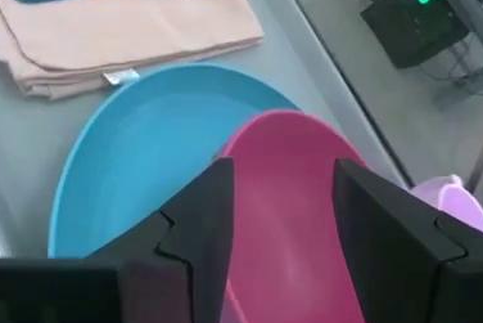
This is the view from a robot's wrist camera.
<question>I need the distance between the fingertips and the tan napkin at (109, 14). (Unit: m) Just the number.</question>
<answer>0.234</answer>
